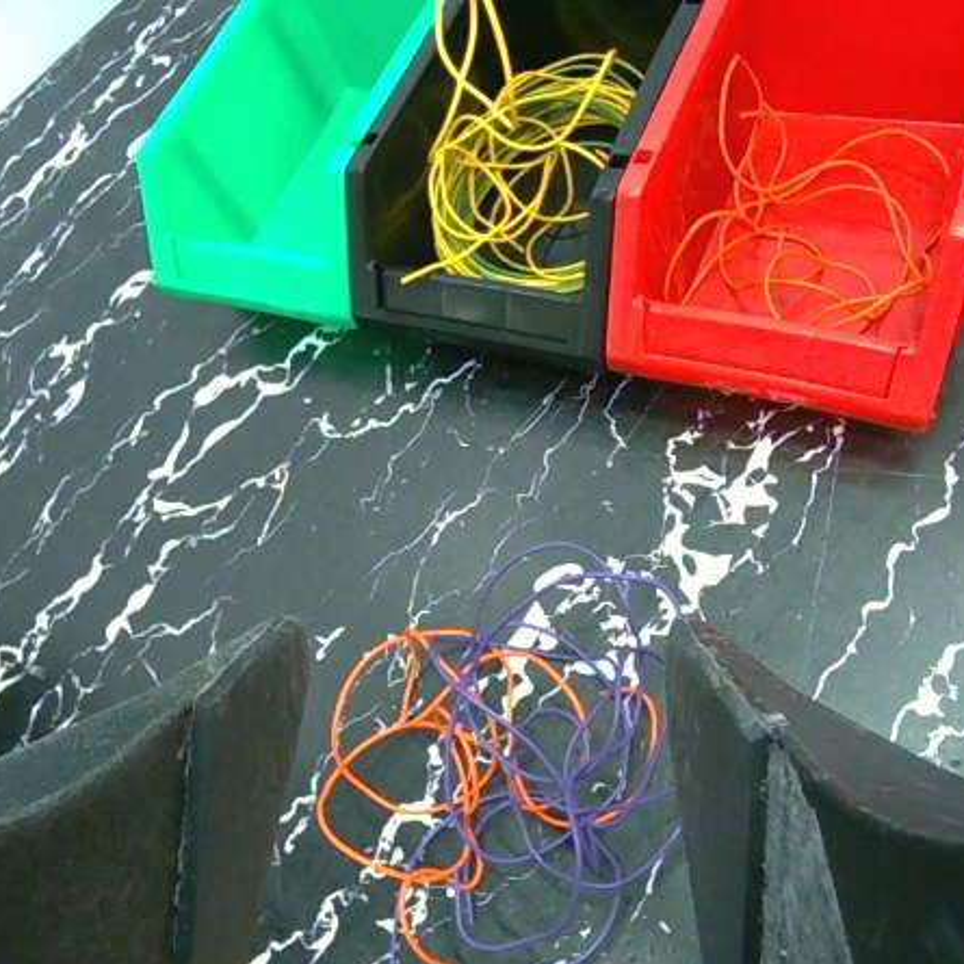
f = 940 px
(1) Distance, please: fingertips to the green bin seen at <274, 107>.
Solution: 43.4 cm
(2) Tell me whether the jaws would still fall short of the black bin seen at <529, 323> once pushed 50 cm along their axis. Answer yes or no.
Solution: no
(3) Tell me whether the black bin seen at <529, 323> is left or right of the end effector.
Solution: right
